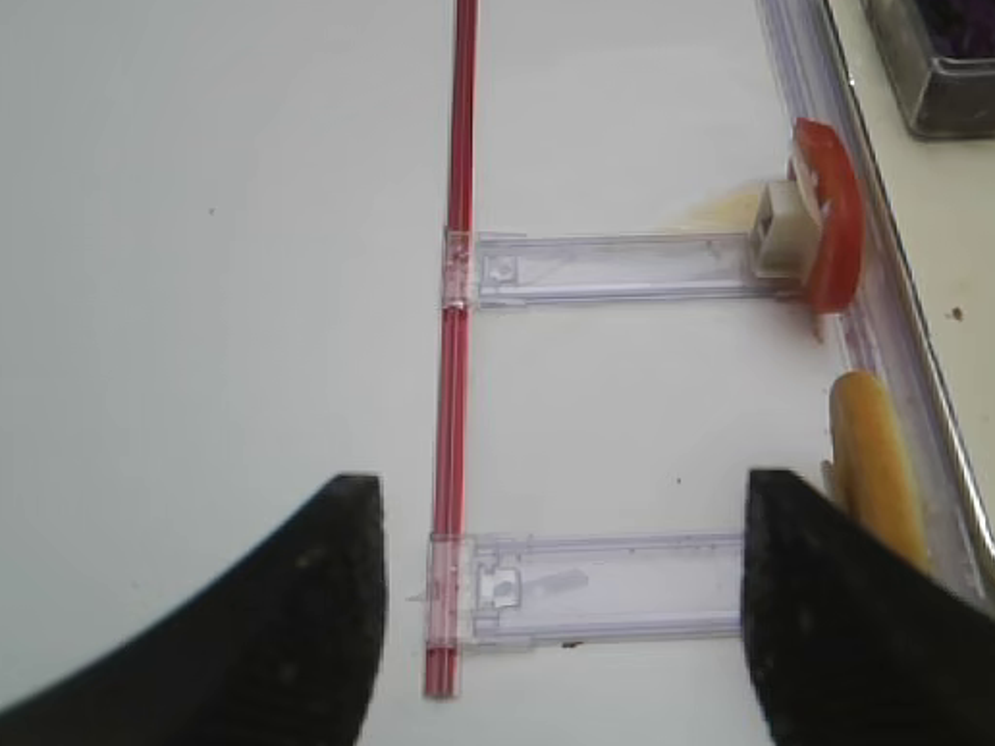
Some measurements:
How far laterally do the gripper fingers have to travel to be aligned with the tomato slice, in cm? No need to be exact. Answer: 10 centimetres to the right.
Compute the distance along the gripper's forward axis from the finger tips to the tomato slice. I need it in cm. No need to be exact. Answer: Roughly 23 centimetres.
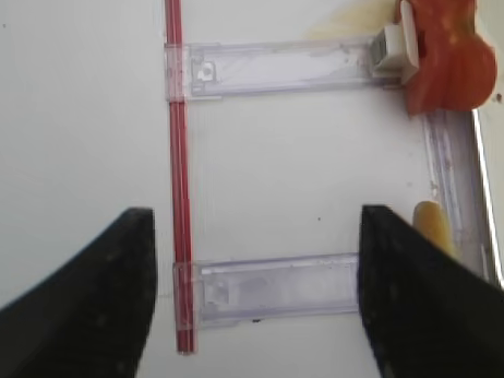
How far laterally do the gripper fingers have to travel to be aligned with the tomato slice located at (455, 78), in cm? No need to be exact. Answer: 11 centimetres to the right.
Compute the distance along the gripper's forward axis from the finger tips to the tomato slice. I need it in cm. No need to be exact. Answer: Roughly 18 centimetres.
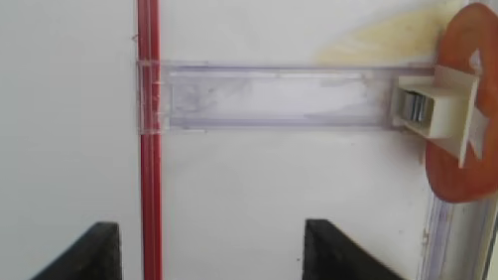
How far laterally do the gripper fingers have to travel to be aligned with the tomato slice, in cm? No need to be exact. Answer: 12 centimetres to the right.
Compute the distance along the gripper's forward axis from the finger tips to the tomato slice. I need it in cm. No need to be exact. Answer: Roughly 11 centimetres.
